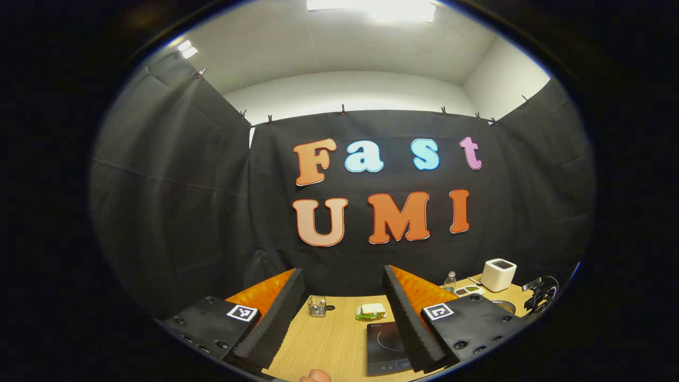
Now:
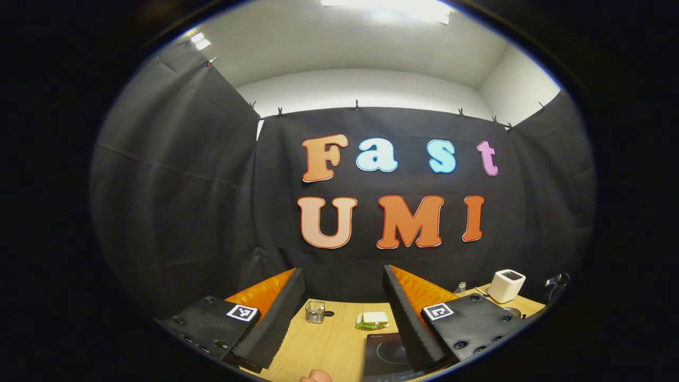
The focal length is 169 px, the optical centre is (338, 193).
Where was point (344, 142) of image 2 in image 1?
[332, 146]
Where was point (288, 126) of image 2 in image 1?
[278, 132]
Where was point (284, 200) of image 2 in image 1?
[280, 204]
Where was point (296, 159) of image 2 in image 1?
[288, 165]
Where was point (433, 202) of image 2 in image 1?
[419, 198]
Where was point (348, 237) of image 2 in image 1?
[341, 235]
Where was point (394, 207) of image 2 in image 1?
[383, 204]
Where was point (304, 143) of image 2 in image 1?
[295, 149]
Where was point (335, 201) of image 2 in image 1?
[327, 202]
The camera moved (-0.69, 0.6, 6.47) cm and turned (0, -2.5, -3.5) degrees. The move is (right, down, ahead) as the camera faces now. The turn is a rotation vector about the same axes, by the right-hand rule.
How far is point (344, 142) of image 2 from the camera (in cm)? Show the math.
Match in image 1: (332, 146)
Lens distortion: too large to triangulate
Estimated depth ≈ 92.2 cm
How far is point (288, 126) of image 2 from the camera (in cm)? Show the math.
Match in image 1: (278, 132)
Lens distortion: too large to triangulate
Estimated depth ≈ 102.1 cm
